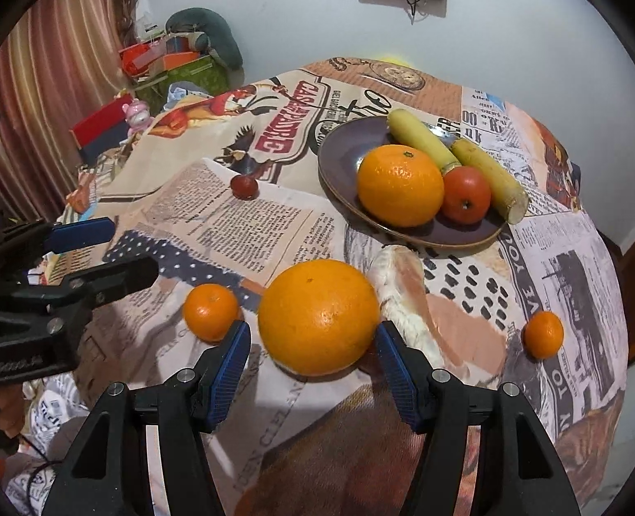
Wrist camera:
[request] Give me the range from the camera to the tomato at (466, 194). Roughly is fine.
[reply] The distance between the lens and the tomato at (466, 194) is 17 cm.
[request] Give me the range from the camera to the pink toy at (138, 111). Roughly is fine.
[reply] The distance between the lens and the pink toy at (138, 111) is 60 cm.
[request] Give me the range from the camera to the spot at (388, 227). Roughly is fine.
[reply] The distance between the lens and the spot at (388, 227) is 18 cm.
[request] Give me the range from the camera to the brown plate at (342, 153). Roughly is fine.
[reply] The distance between the lens and the brown plate at (342, 153) is 24 cm.
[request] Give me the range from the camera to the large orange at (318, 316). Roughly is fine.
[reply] The distance between the lens and the large orange at (318, 316) is 10 cm.
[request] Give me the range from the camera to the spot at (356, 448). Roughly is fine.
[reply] The distance between the lens and the spot at (356, 448) is 10 cm.
